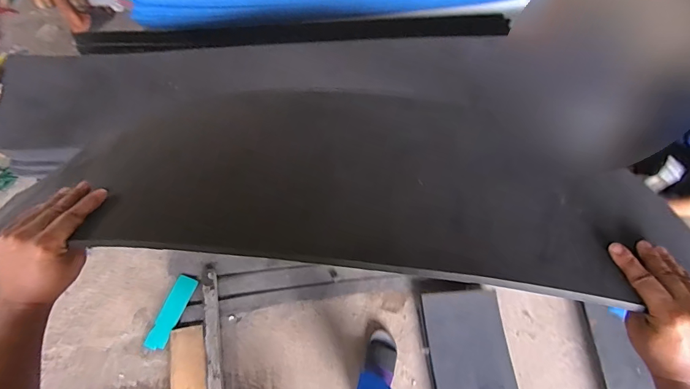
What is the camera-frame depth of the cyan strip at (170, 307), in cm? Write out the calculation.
Edge pixels: (190, 275), (150, 350)
Real size across the line of sight ≈ 33.5 cm
Apparent size = √((190 − 150)² + (350 − 275)²) = 85 px
Focal length ≈ 390 px
Distance from the camera = focal length × real size / apparent size = 390 × 33.5 / 85 = 153.7 cm
